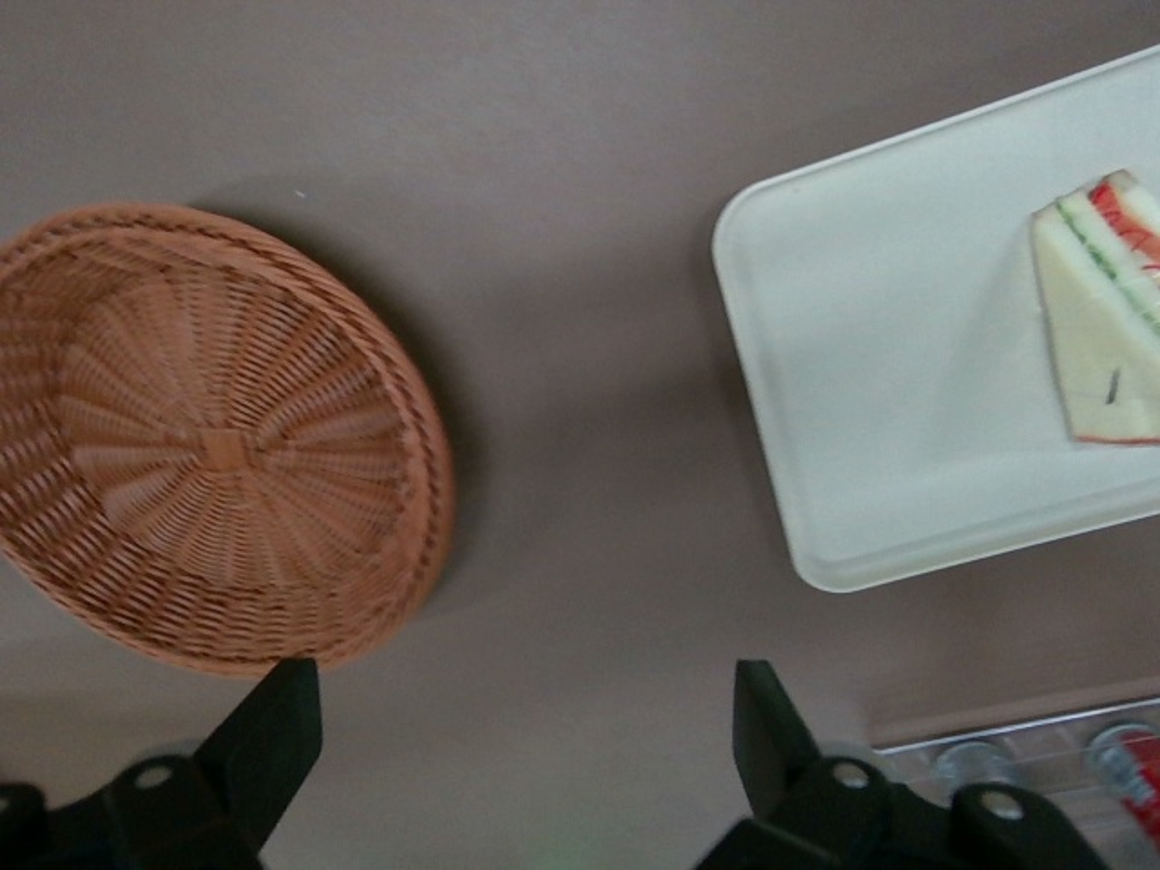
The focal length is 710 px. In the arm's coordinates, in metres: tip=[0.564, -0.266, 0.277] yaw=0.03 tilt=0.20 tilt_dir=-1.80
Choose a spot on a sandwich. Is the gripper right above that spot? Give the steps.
Sandwich: at (1110, 309)
Where the gripper would land: (584, 369)
Error right in the image ≈ 0.268 m
Error up in the image ≈ 0.042 m
Image right, in the arm's axes = (cos(yaw), sin(yaw)) = (cos(0.03), sin(0.03)) = (1.000, 0.030)
Image up, in the arm's axes = (-sin(yaw), cos(yaw)) = (-0.030, 1.000)
Move = error right × image right + error up × image up = 0.268 × (1.000, 0.030) + 0.042 × (-0.030, 1.000) = (0.267, 0.050) m
Target = tip + move = (0.564, -0.266) + (0.267, 0.050) = (0.831, -0.216) m
Distance to move = √(0.267² + 0.050²) = 0.272 m
Lined up (within 0.02 m)? 0.272 ≥ 0.02, so no
